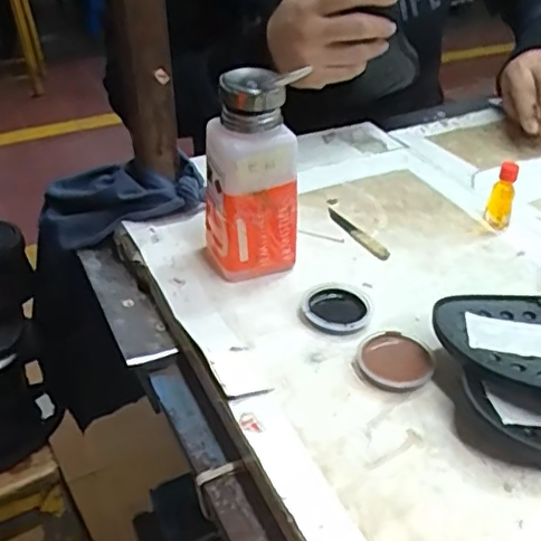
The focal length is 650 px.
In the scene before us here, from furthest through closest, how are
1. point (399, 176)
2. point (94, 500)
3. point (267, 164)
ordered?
point (94, 500)
point (399, 176)
point (267, 164)

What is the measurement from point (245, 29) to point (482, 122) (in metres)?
0.277

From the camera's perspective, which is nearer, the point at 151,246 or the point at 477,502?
the point at 477,502

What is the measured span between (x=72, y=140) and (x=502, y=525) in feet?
8.899

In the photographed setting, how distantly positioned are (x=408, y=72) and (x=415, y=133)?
0.075 meters

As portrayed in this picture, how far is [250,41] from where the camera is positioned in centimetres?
72.6

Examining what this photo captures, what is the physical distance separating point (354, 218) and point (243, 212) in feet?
0.454

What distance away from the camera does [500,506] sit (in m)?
0.321

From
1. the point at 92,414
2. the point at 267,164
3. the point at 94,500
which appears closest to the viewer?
the point at 267,164

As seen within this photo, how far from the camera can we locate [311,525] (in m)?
0.309

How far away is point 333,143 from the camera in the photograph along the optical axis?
0.636m

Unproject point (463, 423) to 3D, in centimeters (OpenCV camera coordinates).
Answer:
(10.5, 8.3, 35.5)

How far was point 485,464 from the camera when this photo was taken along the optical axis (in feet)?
1.117

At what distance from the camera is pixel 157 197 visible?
1.651ft

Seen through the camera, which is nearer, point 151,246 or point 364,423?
point 364,423

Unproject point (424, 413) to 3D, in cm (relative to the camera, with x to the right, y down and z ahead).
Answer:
(8.6, 8.0, 36.4)

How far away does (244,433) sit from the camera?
352mm

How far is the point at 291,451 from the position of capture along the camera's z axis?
341 millimetres

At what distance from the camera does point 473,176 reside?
598 millimetres

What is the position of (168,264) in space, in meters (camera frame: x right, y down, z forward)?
(-0.075, -0.005, 0.470)

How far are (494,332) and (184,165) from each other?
0.896ft

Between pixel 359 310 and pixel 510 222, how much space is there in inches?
7.18

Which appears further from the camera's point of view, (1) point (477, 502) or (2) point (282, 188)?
(2) point (282, 188)
